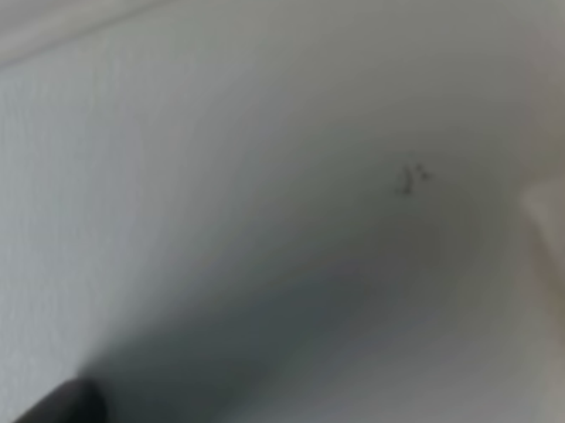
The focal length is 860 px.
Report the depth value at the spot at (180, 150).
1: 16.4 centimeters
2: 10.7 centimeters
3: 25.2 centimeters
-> 2
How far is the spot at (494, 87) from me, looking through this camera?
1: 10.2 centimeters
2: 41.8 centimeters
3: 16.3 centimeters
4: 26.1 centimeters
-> 1
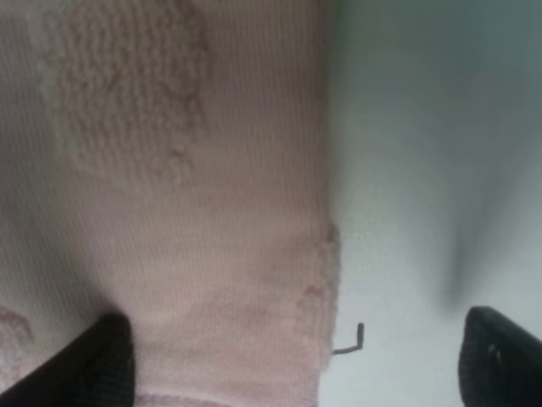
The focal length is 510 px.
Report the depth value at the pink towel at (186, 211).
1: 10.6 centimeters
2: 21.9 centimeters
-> 1
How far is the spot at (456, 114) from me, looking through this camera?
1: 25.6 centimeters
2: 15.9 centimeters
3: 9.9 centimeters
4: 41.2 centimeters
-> 3
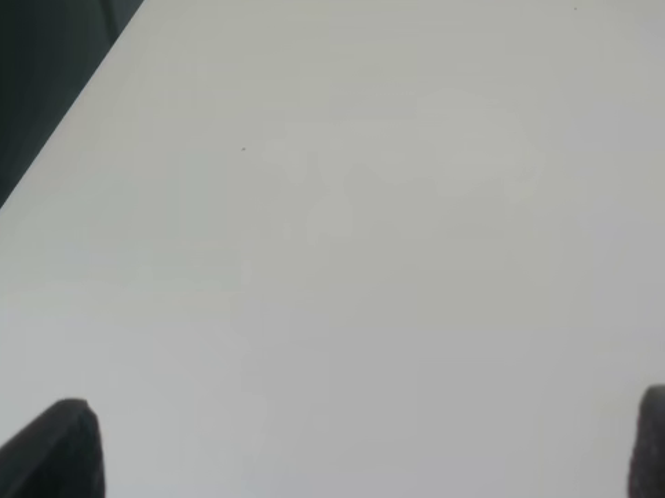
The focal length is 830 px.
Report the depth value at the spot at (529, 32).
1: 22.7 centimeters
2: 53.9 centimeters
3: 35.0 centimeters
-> 2
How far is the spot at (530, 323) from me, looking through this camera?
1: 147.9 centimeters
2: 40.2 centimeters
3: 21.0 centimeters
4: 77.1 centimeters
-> 2
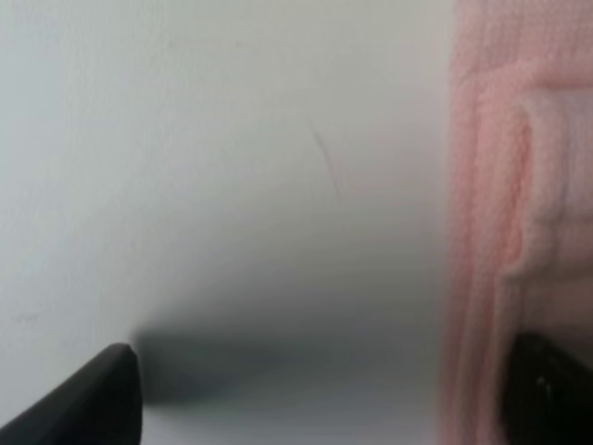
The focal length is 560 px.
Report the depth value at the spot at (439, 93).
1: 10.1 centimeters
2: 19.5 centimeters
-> 1
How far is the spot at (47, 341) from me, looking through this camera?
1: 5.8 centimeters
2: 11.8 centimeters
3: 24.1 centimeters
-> 2
